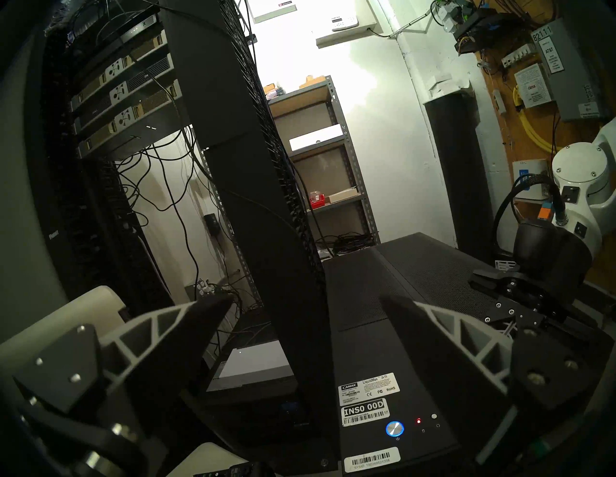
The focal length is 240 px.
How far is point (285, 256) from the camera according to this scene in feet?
1.75

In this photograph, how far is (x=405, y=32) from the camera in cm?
143.8

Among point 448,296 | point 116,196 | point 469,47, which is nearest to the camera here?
point 448,296

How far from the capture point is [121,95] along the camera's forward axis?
0.58m

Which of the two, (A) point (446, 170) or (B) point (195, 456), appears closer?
(B) point (195, 456)

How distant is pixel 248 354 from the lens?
970mm

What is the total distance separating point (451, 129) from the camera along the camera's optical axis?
54.93 inches

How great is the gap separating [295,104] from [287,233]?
4.414 ft

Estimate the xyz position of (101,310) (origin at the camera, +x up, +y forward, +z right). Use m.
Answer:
(-0.158, 0.428, -0.438)

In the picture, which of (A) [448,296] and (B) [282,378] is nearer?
(A) [448,296]

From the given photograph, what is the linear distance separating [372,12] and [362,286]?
2013 millimetres

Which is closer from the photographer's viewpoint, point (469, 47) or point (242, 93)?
point (242, 93)

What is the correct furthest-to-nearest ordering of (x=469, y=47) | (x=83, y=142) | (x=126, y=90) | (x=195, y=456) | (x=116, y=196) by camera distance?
(x=469, y=47) → (x=116, y=196) → (x=83, y=142) → (x=126, y=90) → (x=195, y=456)

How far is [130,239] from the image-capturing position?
2.727ft

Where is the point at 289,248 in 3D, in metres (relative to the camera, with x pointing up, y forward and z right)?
(-0.027, 0.528, -0.038)

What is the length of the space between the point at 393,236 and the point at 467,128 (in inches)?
35.57

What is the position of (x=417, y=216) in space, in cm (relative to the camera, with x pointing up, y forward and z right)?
(15.5, 177.8, 86.6)

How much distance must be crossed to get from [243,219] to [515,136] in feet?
4.75

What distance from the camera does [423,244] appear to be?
0.63 meters

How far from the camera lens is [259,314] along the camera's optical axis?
4.466ft

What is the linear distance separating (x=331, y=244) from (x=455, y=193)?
0.94 meters

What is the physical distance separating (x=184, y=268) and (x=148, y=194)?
45.7 centimetres

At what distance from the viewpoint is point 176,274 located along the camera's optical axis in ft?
4.04
